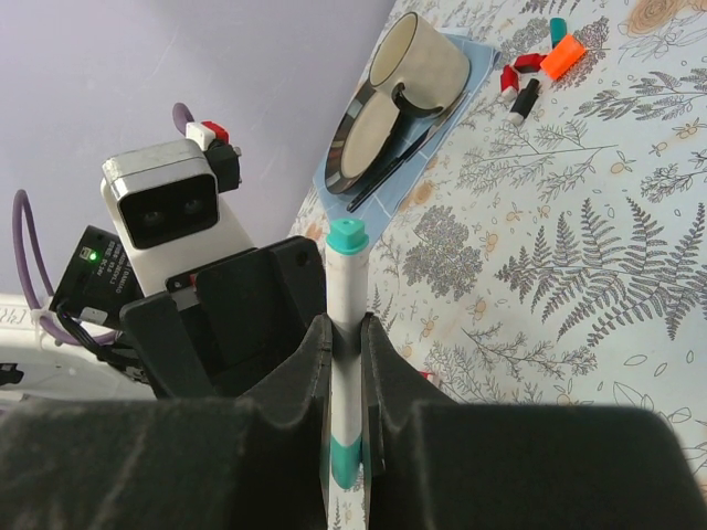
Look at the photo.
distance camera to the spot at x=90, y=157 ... 751 millimeters
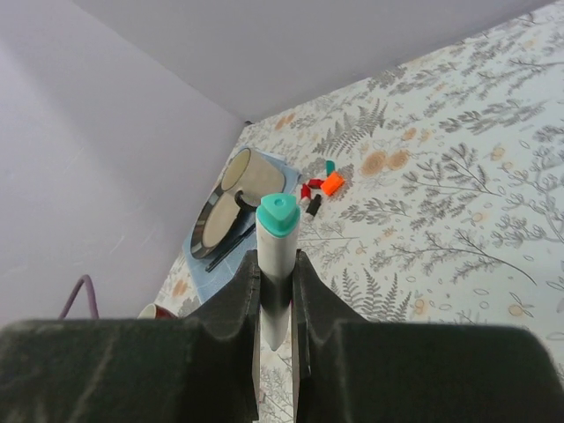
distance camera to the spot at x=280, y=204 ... 109 millimeters
